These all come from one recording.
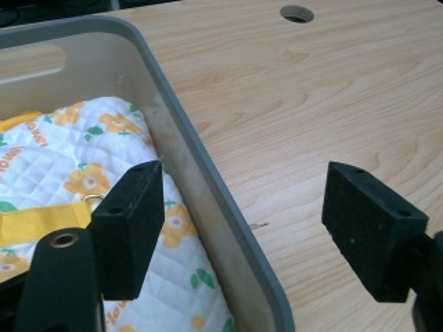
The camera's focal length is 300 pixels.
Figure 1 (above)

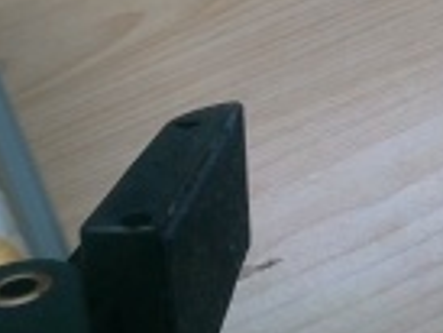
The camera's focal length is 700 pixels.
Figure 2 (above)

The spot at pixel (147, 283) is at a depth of 0.075 m.
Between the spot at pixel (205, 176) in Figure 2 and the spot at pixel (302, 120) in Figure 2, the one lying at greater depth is the spot at pixel (302, 120) in Figure 2.
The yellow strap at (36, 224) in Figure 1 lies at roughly 0.183 m from the camera.
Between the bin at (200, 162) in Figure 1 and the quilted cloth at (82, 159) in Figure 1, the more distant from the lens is the quilted cloth.
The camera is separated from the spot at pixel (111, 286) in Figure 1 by 0.073 m.
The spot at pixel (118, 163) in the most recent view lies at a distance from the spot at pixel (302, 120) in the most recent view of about 0.062 m.
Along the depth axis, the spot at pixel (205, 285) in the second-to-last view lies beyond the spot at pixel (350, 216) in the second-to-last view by 0.084 m.
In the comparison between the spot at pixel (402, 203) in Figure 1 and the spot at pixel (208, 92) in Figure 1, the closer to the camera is the spot at pixel (402, 203) in Figure 1.
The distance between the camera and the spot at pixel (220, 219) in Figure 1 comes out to 0.153 m.
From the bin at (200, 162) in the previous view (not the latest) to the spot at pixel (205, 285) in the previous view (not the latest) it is 0.071 m.
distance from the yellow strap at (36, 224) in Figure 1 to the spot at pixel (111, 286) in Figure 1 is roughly 0.141 m
